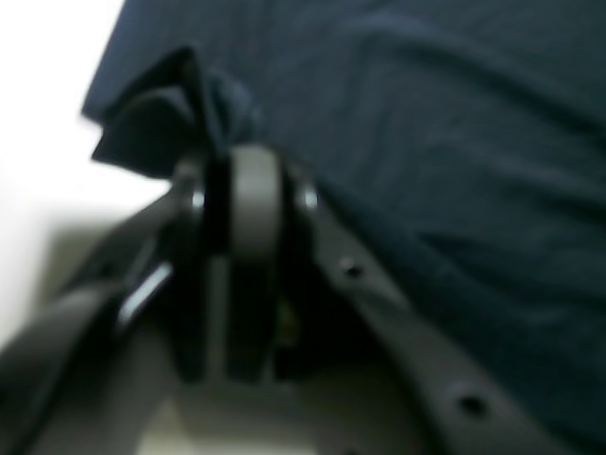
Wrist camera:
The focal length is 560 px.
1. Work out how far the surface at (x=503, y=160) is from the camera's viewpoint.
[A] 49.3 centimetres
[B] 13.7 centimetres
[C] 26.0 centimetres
C
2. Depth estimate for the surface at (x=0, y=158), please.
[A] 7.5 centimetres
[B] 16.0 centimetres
B
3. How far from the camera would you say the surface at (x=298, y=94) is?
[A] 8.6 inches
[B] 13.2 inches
A
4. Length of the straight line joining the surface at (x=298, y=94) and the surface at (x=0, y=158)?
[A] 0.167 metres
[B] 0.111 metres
B
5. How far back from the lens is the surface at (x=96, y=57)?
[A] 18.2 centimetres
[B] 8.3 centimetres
A
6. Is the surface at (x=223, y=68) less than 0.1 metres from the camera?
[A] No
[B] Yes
A
